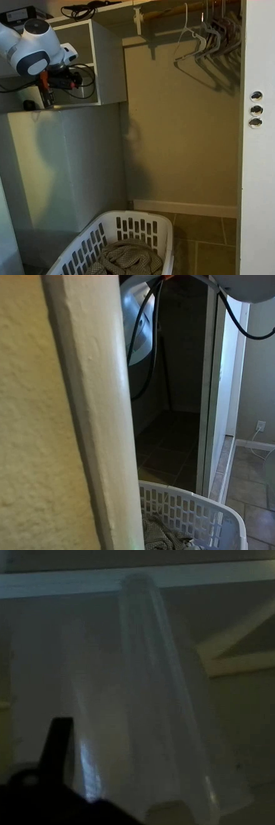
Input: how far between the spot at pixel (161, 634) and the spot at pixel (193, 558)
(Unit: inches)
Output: 2.3
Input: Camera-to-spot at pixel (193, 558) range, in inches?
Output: 9.8
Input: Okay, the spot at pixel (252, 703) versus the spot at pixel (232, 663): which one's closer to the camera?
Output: spot at pixel (232, 663)
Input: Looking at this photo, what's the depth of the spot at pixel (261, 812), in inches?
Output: 26.0
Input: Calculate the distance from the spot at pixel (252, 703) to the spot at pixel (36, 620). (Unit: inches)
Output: 19.5
